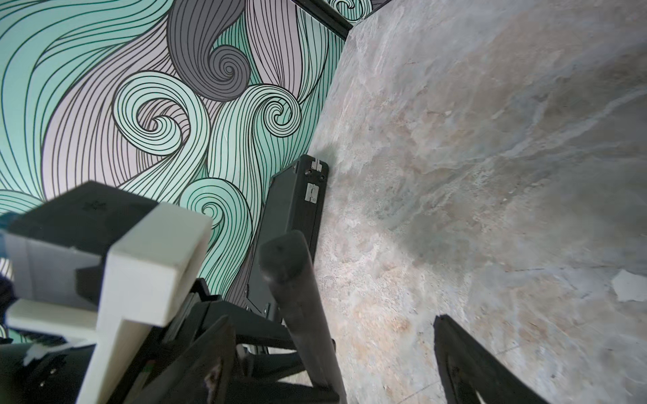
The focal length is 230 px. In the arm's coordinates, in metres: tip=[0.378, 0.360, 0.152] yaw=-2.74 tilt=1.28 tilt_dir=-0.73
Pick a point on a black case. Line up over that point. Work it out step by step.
Black case: at (297, 187)
Going straight down, the gripper lands at: (330, 329)
Error right in the image ≈ -0.224 m
Error up in the image ≈ 0.242 m
Image right, in the arm's axes = (cos(yaw), sin(yaw)) = (cos(-2.74), sin(-2.74)) = (-0.920, -0.391)
Image up, in the arm's axes = (-sin(yaw), cos(yaw)) = (0.391, -0.920)
Move = error right · image right + error up · image up = -0.224 · (-0.920, -0.391) + 0.242 · (0.391, -0.920) = (0.301, -0.135) m
Target = tip + move = (0.378, 0.360) + (0.301, -0.135) = (0.679, 0.225) m
Distance to move = √(0.301² + (-0.135)²) = 0.330 m
Lined up before moving (within 0.02 m)? 0.330 ≥ 0.02, so no
